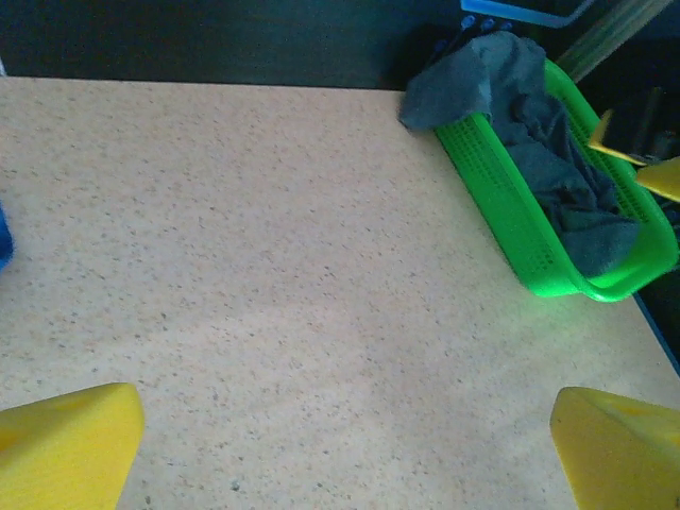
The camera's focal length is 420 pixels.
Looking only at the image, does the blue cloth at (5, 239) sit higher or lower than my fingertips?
higher

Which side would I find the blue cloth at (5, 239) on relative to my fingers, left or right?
left

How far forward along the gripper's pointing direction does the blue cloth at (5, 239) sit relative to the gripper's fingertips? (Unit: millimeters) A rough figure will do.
213 mm

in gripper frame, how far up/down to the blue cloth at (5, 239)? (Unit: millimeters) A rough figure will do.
60 mm down

